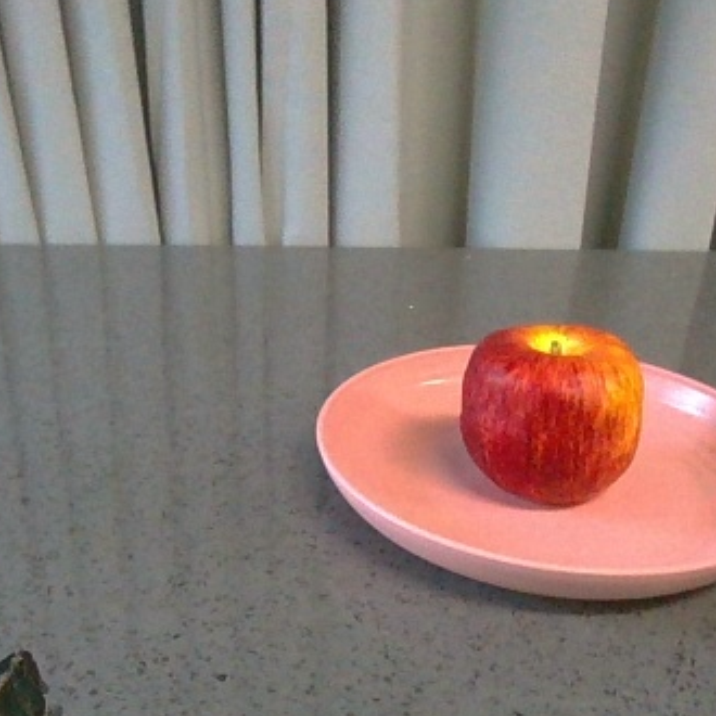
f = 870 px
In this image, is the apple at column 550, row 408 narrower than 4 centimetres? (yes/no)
no
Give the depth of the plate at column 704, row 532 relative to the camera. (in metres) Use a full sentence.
Relative to the camera, the plate at column 704, row 532 sits at a depth of 0.331 metres.
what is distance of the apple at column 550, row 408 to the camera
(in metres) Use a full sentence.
From the viewpoint of this photo, the apple at column 550, row 408 is 0.314 metres away.
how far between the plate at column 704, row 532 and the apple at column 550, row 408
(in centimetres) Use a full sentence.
The distance from the plate at column 704, row 532 to the apple at column 550, row 408 is 8.0 centimetres.
